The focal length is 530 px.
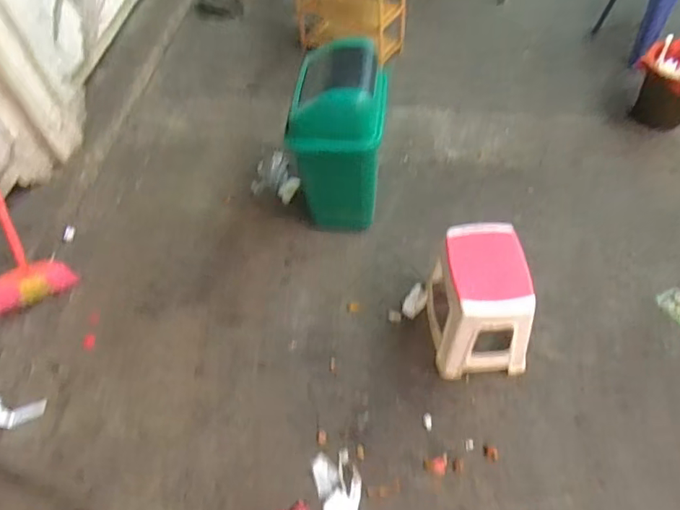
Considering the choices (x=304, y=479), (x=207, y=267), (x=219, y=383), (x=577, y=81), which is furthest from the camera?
(x=577, y=81)

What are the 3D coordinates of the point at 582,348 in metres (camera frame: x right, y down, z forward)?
(0.725, 0.280, 1.580)

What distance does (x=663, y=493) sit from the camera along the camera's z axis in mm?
1341

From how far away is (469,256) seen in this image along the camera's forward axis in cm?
145.0

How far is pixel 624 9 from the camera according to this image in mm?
2413

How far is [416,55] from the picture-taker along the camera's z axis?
2731 millimetres

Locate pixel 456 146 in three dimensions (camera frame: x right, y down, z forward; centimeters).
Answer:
(47.7, -44.5, 215.9)

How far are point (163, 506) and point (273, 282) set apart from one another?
0.75 metres

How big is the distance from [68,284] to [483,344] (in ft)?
4.64

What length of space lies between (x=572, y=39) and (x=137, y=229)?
86.59 inches

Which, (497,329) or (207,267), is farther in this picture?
(207,267)

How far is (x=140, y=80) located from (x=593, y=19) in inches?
84.14

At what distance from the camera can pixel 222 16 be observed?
2.60m

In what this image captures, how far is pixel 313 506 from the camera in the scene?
1385mm

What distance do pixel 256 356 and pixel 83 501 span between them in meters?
0.60

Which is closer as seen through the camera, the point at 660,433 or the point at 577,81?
the point at 660,433

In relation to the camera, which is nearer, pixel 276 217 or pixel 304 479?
pixel 304 479

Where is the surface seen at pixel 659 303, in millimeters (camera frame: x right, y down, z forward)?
(1019, 153, 1683)

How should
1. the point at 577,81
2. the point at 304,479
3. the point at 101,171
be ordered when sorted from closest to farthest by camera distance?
the point at 304,479 → the point at 101,171 → the point at 577,81

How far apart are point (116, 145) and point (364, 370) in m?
1.39

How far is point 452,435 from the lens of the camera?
1.47 meters

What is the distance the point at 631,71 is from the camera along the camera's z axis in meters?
2.20

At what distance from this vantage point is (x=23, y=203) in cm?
189.4
